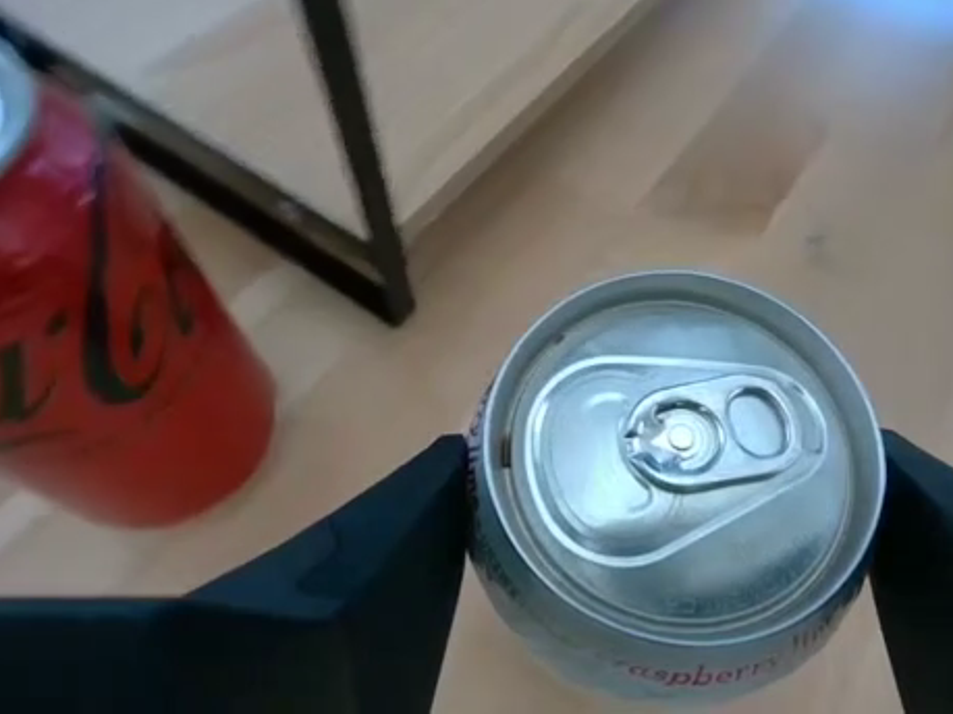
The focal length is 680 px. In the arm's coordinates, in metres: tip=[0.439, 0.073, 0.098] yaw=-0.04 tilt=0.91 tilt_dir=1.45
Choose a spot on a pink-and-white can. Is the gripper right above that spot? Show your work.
Pink-and-white can: pixel (675, 455)
Going straight down, the gripper lands at: (628, 465)
Error right in the image ≈ 0.001 m
Error up in the image ≈ -0.008 m
Image right, in the arm's axes = (cos(yaw), sin(yaw)) = (cos(-0.04), sin(-0.04)) = (0.999, -0.040)
Image up, in the arm's axes = (-sin(yaw), cos(yaw)) = (0.040, 0.999)
Move = error right × image right + error up × image up = 0.001 × (0.999, -0.040) + (-0.008) × (0.040, 0.999) = (0.001, -0.008) m
Target = tip + move = (0.439, 0.073) + (0.001, -0.008) = (0.440, 0.065) m
Distance to move = √(0.001² + (-0.008)²) = 0.008 m
Lined up (within 0.02 m)? 0.008 < 0.02, so yes
